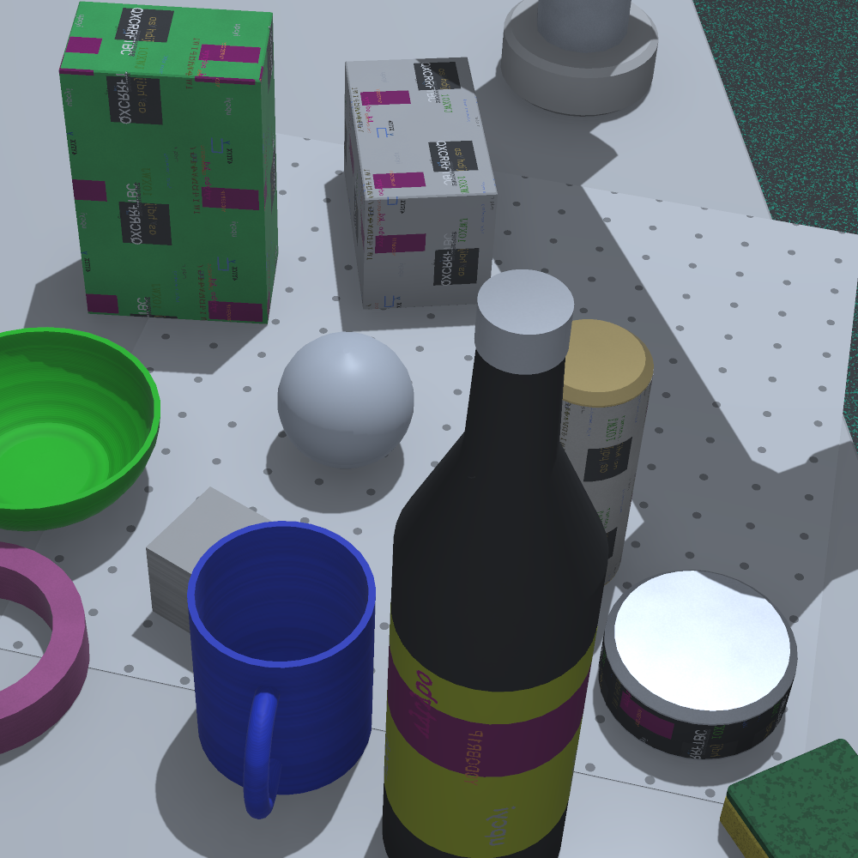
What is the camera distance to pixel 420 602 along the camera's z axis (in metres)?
0.659

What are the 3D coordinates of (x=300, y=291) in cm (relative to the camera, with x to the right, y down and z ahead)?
(-6.9, -7.5, 103.8)

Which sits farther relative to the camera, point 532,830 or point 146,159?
point 146,159

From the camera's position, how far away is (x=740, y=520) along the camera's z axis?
3.070ft

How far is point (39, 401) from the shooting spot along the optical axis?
0.957 meters

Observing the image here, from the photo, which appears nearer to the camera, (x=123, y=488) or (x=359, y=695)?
(x=359, y=695)

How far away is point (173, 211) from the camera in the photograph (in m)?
0.965

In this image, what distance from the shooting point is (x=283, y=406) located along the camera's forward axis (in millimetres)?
920

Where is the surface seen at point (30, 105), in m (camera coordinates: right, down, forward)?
(-0.238, -0.193, 1.144)

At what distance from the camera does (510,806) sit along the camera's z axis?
73.0 centimetres

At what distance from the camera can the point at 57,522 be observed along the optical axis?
0.881 m

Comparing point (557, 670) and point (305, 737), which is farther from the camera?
point (305, 737)

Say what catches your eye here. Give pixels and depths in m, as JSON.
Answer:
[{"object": "ball", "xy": [345, 400], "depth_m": 0.902}, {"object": "bottle", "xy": [494, 604], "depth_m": 0.646}]

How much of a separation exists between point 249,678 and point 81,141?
0.313 m

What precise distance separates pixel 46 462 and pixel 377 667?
0.201m

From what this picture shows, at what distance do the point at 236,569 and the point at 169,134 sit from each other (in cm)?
23.8

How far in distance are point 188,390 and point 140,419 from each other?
0.053 metres

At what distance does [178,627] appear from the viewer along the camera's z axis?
2.877ft
